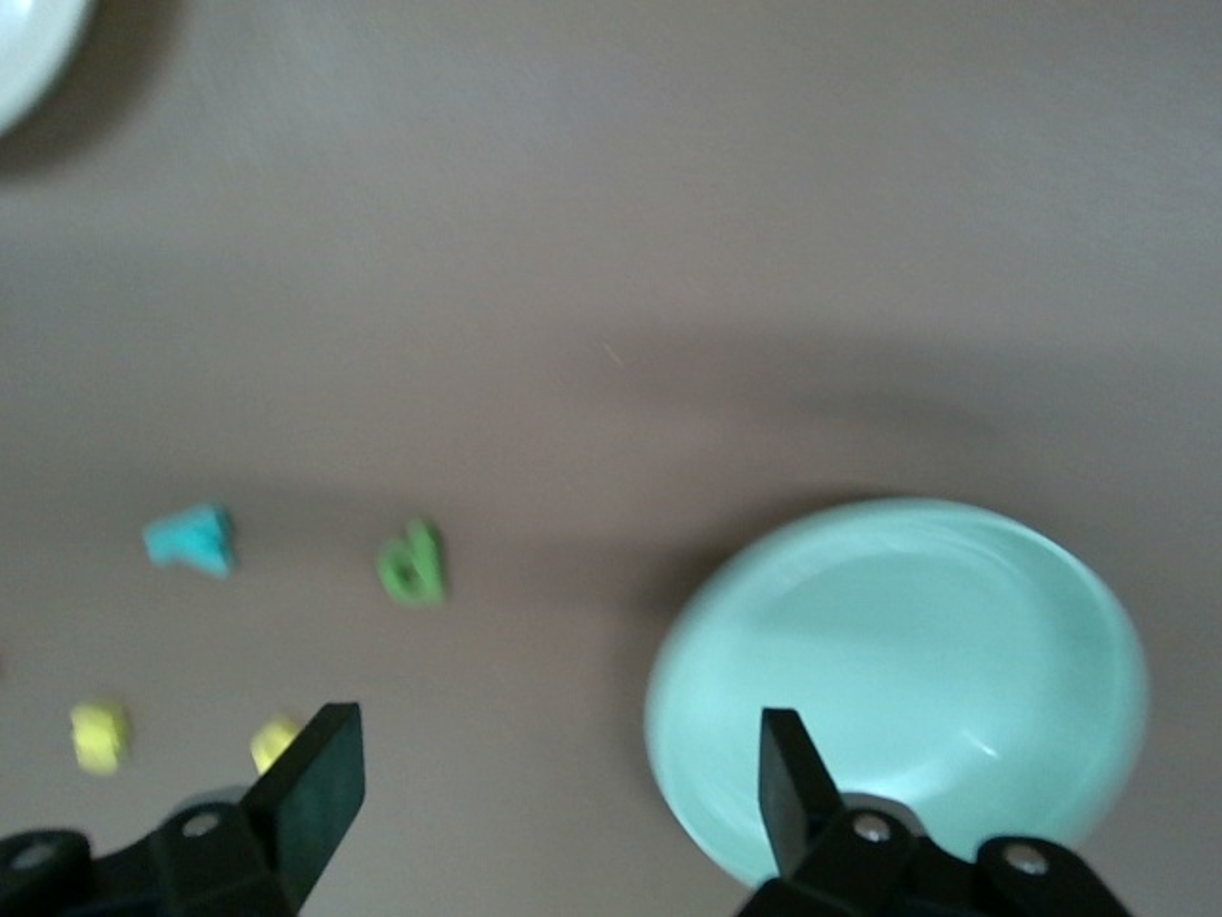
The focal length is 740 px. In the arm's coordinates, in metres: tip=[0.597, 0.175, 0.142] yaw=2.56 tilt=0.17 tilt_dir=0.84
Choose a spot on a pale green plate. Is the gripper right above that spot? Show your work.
Pale green plate: pixel (961, 669)
Going straight down, the gripper lands at: (594, 506)
Offset right in the image ≈ 0.157 m
Offset up in the image ≈ -0.074 m
Image right, in the arm's axes = (cos(yaw), sin(yaw)) = (cos(2.56), sin(2.56)) = (-0.836, 0.549)
Image up, in the arm's axes = (-sin(yaw), cos(yaw)) = (-0.549, -0.836)
Move = offset right * image right + offset up * image up = 0.157 * (-0.836, 0.549) + (-0.074) * (-0.549, -0.836) = (-0.091, 0.148) m
New position = tip + move = (0.597, 0.175) + (-0.091, 0.148) = (0.506, 0.323) m
Length of the move = sqrt((-0.091)^2 + 0.148^2) = 0.174 m
Lined up (within 0.02 m)? 0.174 >= 0.02, so no
